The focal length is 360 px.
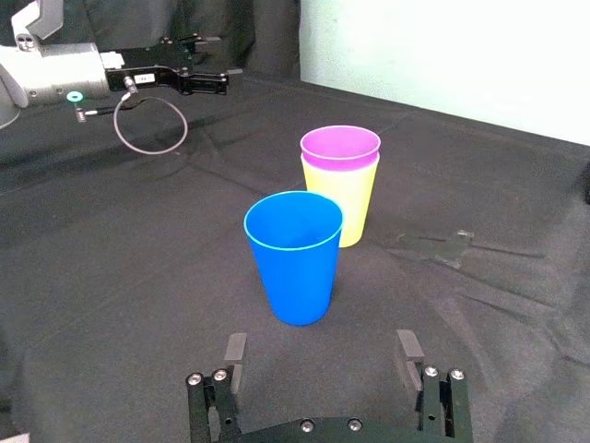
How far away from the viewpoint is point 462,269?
300mm

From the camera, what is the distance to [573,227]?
336 millimetres

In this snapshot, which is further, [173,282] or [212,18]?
[212,18]

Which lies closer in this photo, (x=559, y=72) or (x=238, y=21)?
(x=559, y=72)

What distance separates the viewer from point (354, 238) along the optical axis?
12.87 inches

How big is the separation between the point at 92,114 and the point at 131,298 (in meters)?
0.259

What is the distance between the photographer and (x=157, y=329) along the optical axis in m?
0.267

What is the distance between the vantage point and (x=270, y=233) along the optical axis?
26.4cm

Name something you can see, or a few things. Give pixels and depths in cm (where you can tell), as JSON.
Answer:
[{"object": "blue cup", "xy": [295, 254], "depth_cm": 20.7}, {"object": "purple cup", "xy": [340, 147], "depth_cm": 32.2}, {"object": "yellow-green cup", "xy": [344, 209]}]

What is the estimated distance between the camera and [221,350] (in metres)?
0.250

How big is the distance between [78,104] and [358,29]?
72.6 centimetres

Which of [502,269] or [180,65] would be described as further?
[180,65]

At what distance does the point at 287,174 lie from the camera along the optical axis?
0.440 metres

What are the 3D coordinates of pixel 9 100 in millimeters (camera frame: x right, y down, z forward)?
(-289, -127, 360)

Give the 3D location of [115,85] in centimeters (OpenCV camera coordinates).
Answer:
(-20.1, -15.6, 39.5)

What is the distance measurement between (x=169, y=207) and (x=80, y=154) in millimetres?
224

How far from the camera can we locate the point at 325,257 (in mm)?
221

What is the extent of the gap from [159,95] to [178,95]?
0.039 meters
